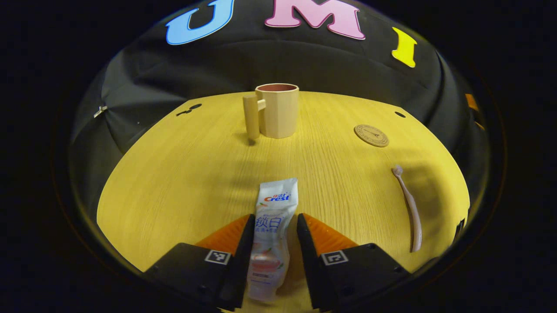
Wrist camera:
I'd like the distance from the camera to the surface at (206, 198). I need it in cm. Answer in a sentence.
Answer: From where the picture was taken, the surface at (206, 198) is about 16.9 cm away.
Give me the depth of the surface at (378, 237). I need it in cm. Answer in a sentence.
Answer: In this image, the depth of the surface at (378, 237) is roughly 11.4 cm.
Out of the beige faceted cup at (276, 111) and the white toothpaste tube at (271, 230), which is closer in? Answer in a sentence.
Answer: Out of the beige faceted cup at (276, 111) and the white toothpaste tube at (271, 230), closest to the camera is the white toothpaste tube.
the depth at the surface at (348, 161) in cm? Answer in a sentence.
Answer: The surface at (348, 161) has a depth from the camera of 20.9 cm.
